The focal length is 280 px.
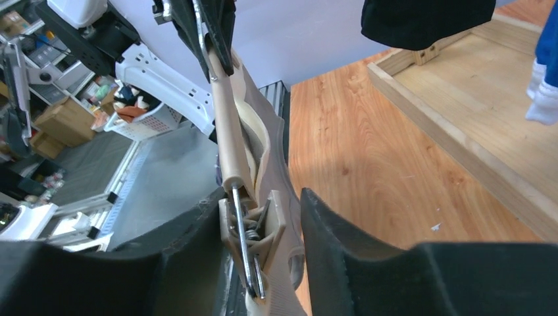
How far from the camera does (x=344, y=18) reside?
0.68m

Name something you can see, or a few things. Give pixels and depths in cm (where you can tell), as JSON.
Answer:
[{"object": "clip", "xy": [260, 230], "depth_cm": 13.3}, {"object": "waistband", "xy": [276, 158]}]

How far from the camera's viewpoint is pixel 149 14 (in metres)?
0.70

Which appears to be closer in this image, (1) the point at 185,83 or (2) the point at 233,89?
(2) the point at 233,89

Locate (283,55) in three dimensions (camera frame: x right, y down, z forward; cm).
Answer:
(2.0, -27.2, 76.4)

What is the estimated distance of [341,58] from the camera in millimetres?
756

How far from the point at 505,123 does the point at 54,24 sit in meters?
0.70

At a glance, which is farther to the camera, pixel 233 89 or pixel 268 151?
pixel 233 89

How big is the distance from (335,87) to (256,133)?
54.5cm

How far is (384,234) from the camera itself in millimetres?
407

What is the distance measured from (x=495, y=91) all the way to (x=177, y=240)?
22.62 inches

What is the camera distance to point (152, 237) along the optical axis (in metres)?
0.08

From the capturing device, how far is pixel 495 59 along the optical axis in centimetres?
51.3

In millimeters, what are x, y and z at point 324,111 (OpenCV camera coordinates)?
(110, -103, 652)

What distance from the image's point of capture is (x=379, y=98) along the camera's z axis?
59.6 cm

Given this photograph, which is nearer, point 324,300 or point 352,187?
point 324,300

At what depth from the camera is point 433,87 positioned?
538 millimetres

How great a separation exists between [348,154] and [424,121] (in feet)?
0.46
